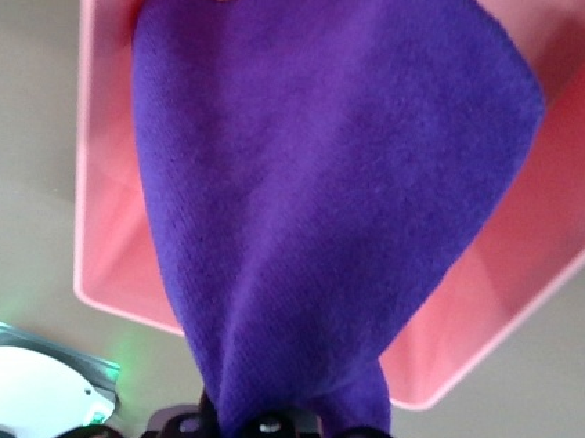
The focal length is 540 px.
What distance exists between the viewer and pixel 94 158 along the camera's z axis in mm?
271

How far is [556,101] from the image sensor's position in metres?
0.298

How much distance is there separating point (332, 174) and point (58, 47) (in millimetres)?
266

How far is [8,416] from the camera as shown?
0.555 m

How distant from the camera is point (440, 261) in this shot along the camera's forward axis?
15.1 cm

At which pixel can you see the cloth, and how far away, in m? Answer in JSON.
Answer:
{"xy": [320, 174], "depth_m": 0.144}

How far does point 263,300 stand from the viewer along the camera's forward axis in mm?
136

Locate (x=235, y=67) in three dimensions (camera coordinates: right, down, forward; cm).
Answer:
(-2.2, -5.9, 20.4)

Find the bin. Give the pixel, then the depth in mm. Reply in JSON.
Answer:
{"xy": [105, 133], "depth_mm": 270}

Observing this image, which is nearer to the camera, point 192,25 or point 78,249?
point 192,25

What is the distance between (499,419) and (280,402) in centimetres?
47.8

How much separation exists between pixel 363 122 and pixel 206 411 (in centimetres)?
8.4

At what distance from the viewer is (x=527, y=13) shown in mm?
269

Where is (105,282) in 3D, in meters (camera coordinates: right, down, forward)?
(-0.123, 0.042, 0.353)

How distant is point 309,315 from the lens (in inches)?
5.34

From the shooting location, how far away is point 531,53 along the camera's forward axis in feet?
0.931

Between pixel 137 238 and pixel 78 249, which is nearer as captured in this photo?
pixel 78 249

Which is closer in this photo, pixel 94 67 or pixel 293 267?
pixel 293 267

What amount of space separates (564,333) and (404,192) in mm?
361
